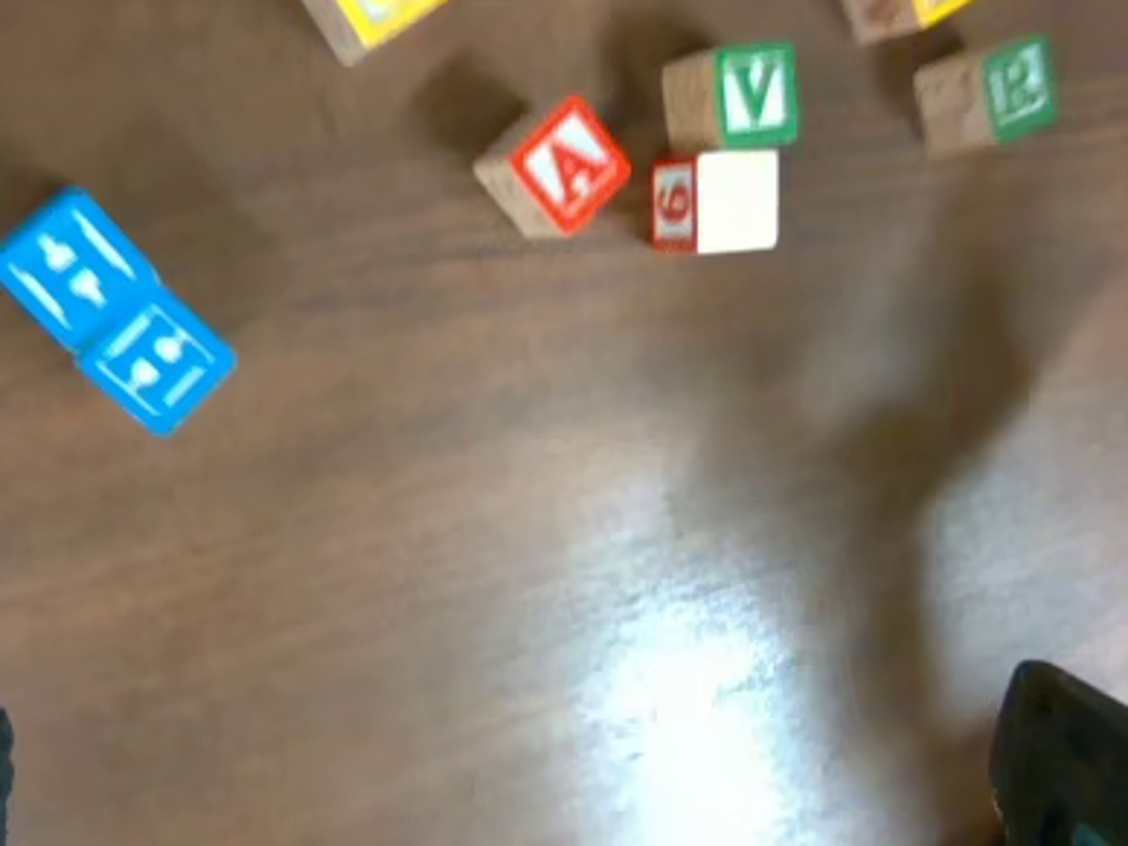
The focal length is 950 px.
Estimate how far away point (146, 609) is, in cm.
29.1
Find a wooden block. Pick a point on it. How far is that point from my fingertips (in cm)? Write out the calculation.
Where the fingertips would meet: pixel (464, 740), depth ≈ 9.5 cm
Wooden block: pixel (984, 88), depth ≈ 33.3 cm
Forward = object depth − fingertip depth = 33.3 − 9.5 = 23.8 cm
Right of the fingertips ≈ 18.3 cm
Down from the fingertips ≈ -14.7 cm
Distance = √(forward² + right² + down²) = √(23.8² + 18.3² + (-14.7)²) = 33.4 cm
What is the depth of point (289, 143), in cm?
28.4
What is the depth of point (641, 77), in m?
0.32
